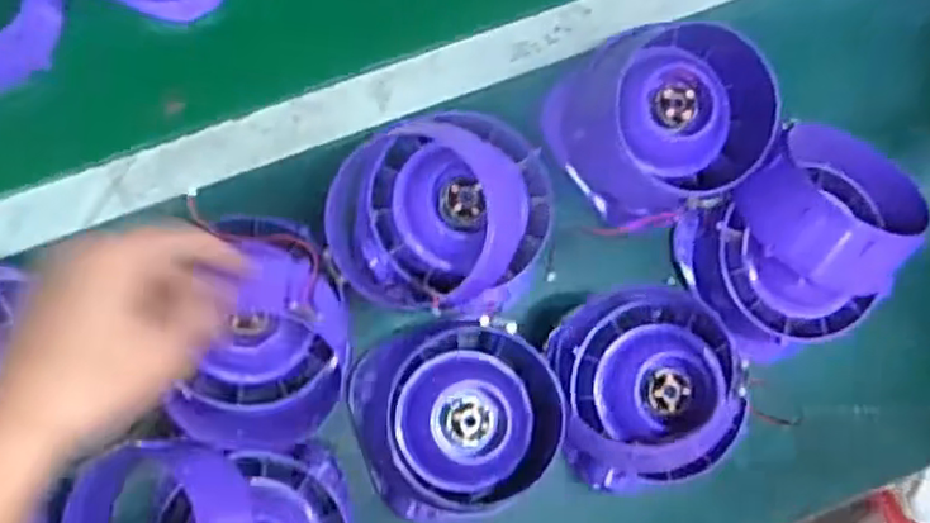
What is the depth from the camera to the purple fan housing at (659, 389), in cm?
60.7
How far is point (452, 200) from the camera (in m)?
0.573
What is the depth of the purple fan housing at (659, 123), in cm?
61.6
